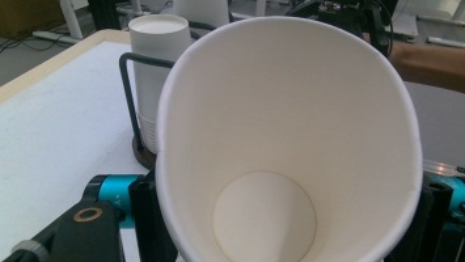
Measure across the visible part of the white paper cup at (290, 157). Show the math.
Actual span ≈ 7.1 cm
Edge pixels: (157, 157), (421, 157)
Span in pixels = 421 - 157 = 264 px
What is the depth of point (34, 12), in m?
2.035
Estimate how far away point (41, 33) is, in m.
2.045
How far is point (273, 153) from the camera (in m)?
0.135
